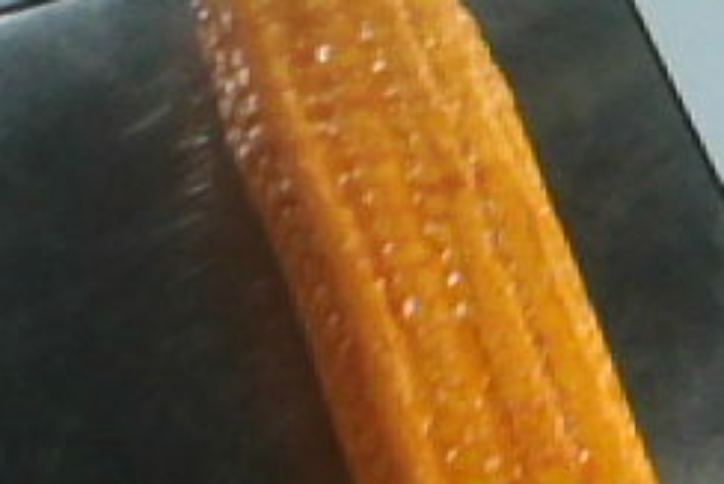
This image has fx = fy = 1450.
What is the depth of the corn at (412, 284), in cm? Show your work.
True span: about 4.0 cm
Edges: (304, 325), (559, 229)
Span in pixels = sqrt((559 - 304)^2 + (325 - 229)^2) = 272 px
Depth = focal length * true span / span in pixels = 1450 * 4.0 / 272 = 21.3 cm
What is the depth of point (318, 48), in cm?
20.5
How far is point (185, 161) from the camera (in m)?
0.23
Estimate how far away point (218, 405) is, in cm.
22.6
